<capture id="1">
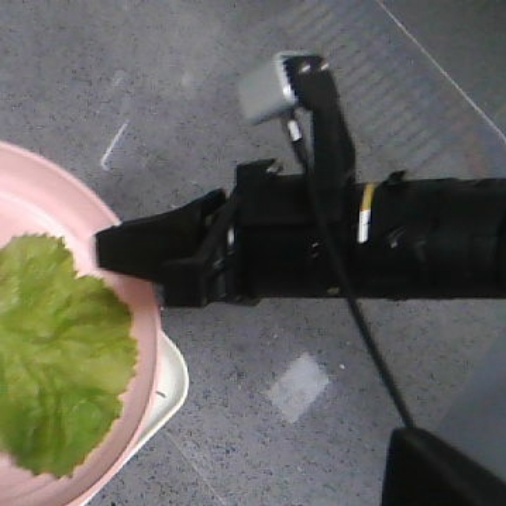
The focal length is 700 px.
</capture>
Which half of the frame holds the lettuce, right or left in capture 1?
left

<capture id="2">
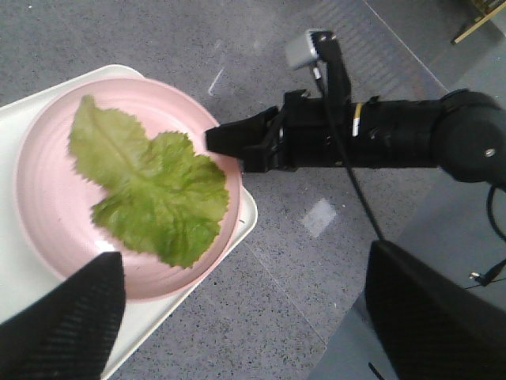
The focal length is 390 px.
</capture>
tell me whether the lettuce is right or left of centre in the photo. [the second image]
left

